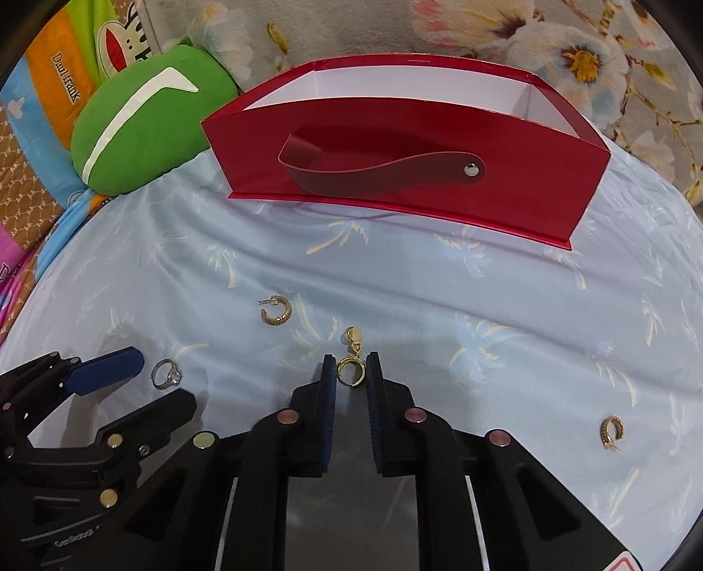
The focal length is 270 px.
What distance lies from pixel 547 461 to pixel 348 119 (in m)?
0.227

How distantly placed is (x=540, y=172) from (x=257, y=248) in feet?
0.674

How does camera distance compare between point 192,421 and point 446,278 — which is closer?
point 192,421

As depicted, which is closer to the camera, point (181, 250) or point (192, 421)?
point (192, 421)

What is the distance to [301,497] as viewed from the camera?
0.088 meters

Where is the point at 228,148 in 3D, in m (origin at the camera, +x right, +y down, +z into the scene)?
(-0.110, -0.125, 0.208)

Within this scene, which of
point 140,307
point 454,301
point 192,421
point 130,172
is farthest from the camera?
point 130,172

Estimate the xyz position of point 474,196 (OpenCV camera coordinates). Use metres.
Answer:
(0.088, -0.065, 0.176)

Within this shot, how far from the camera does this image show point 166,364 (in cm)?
13.5

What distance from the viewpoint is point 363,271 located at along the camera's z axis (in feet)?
0.559

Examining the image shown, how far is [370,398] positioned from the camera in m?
0.095

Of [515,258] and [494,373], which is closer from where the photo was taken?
[494,373]

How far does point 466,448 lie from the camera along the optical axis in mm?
66

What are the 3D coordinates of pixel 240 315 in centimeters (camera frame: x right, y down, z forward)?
(-6.6, 1.7, 15.4)

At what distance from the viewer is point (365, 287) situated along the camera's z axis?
0.158 meters

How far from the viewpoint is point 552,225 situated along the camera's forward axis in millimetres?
166

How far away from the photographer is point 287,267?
0.176 m

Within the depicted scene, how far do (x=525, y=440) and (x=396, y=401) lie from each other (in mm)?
71

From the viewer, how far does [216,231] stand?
0.707 ft

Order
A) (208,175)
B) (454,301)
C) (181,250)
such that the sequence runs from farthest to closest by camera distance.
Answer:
(208,175) → (181,250) → (454,301)

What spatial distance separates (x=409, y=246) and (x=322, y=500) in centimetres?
15.6

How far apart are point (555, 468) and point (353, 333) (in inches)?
4.98

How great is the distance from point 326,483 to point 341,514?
1.5 cm
